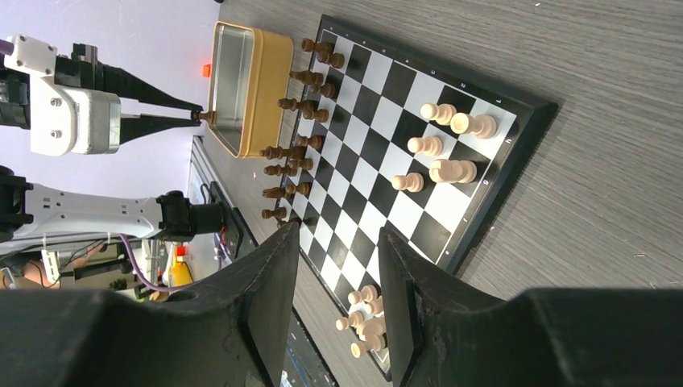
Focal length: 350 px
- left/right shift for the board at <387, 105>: Right: 4.2 cm.
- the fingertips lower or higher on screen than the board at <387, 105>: Lower.
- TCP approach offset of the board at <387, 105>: 18.3 cm.
